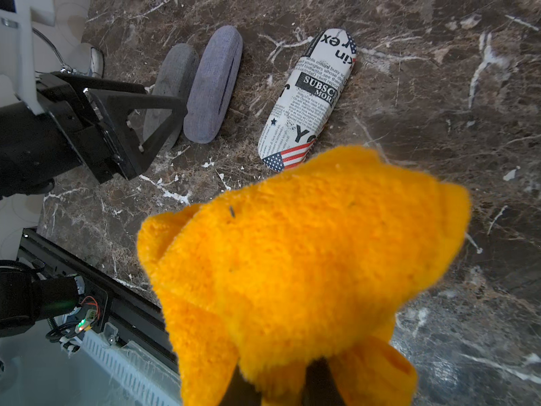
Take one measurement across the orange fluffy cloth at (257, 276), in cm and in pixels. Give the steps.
True span ≈ 10.0 cm
Opposite edges: (149, 276), (441, 276)
Span in pixels = 441 - 149 = 292 px
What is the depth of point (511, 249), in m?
0.194
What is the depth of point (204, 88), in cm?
31.6
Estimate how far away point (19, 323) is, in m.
0.342
